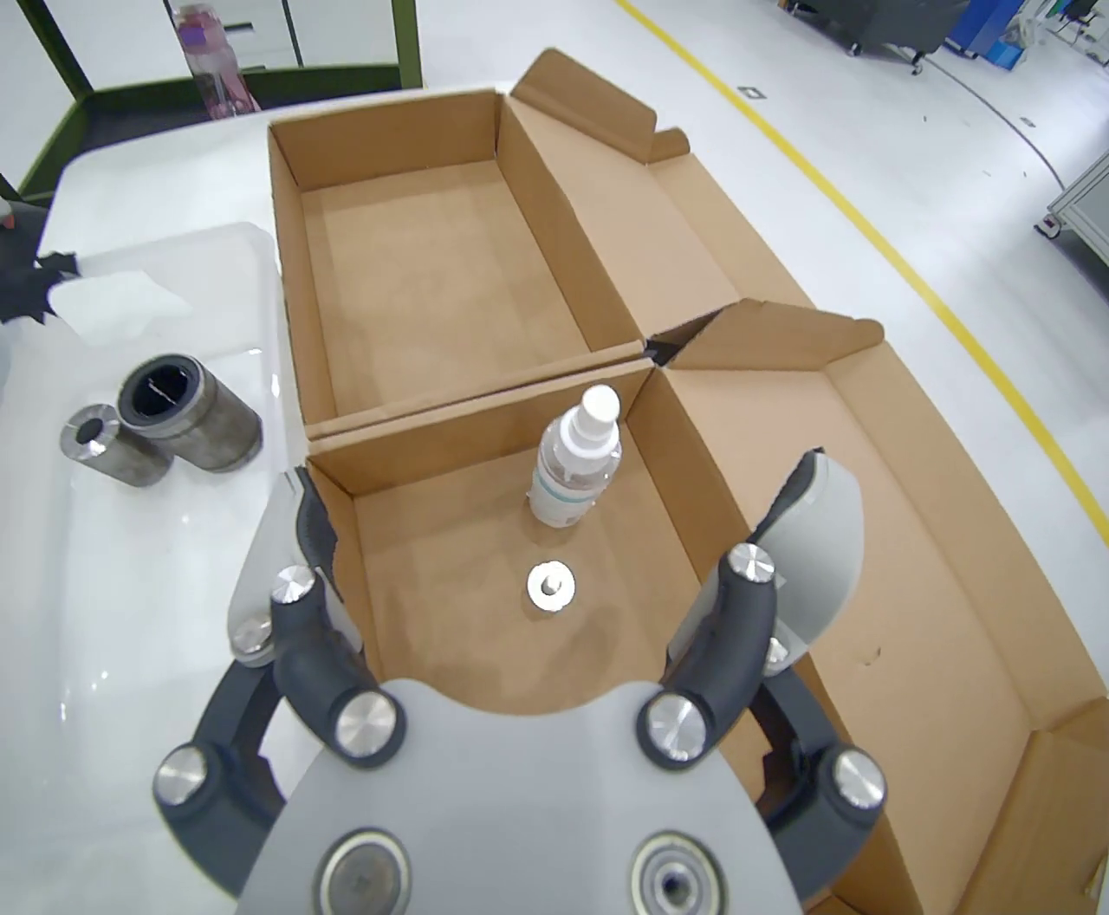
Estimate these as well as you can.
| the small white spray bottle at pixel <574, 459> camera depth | 184 mm |
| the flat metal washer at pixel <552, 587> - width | 32 mm |
